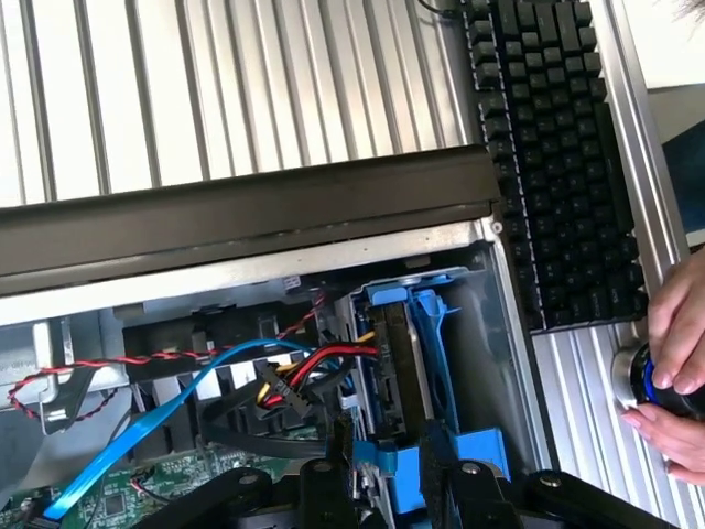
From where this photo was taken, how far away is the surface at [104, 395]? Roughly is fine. 24 centimetres
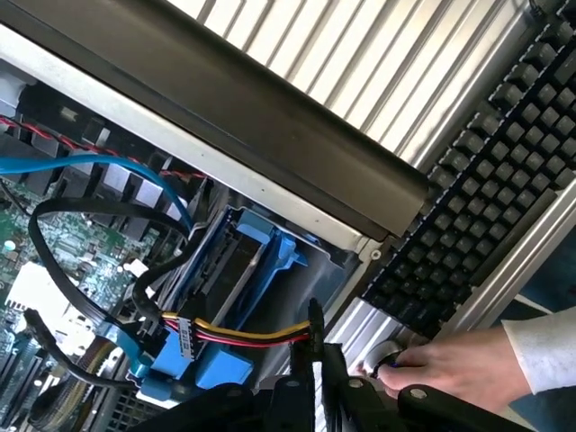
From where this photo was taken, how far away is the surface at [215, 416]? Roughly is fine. 8 centimetres
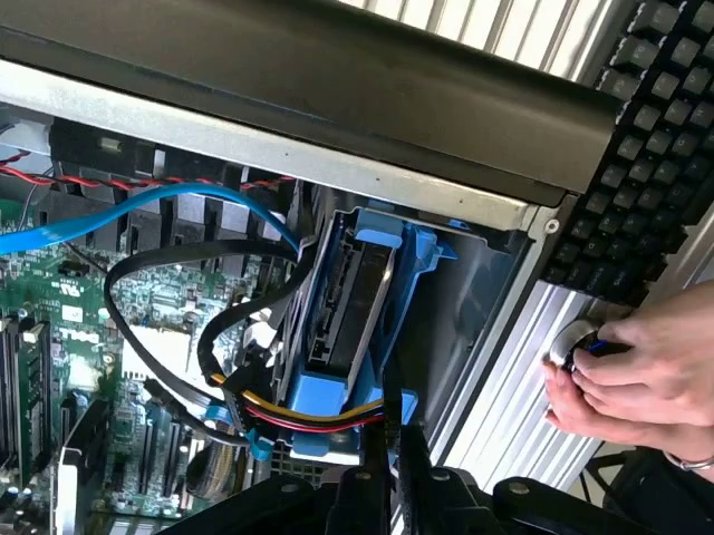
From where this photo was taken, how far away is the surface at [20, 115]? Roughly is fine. 18 centimetres
